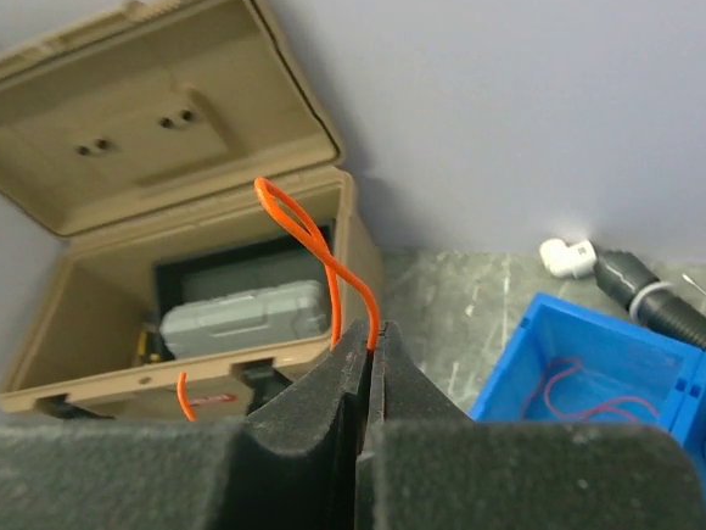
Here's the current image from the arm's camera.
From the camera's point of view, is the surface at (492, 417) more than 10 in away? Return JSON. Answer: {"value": true}
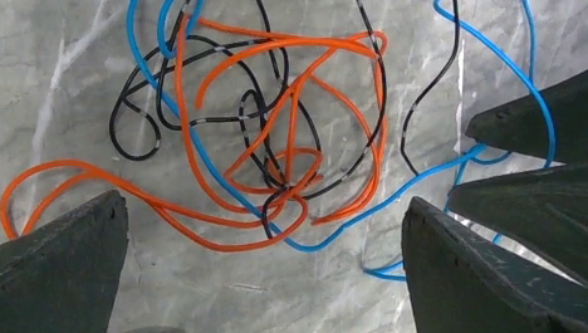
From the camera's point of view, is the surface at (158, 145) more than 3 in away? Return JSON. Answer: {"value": true}
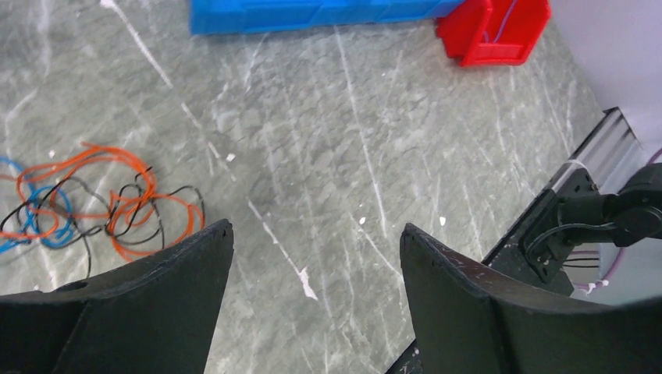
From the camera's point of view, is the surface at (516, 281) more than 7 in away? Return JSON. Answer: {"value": false}
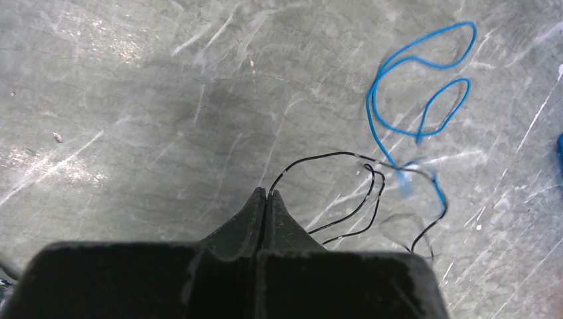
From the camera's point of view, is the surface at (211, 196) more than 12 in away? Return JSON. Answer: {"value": false}
